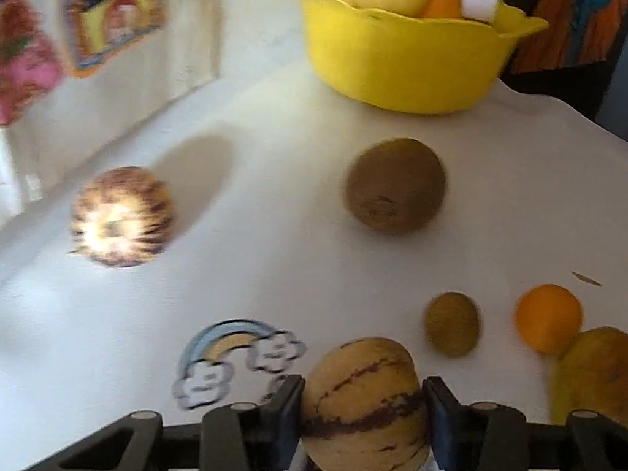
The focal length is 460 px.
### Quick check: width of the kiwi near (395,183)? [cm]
5.4 cm

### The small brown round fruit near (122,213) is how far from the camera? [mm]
187 mm

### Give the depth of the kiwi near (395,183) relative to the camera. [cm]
23.0 cm

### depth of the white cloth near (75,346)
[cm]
17.6 cm

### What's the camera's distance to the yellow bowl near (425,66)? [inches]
11.8 in

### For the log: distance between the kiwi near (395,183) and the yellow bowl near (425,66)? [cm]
12.8 cm

